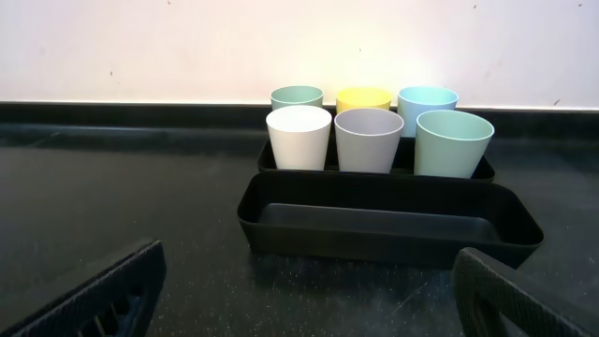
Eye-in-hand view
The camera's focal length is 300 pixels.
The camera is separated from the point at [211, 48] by 19.2 in.
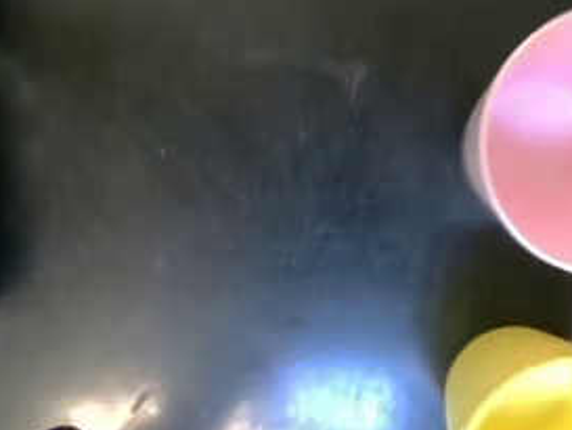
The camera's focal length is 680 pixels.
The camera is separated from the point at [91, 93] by 10.8 in.
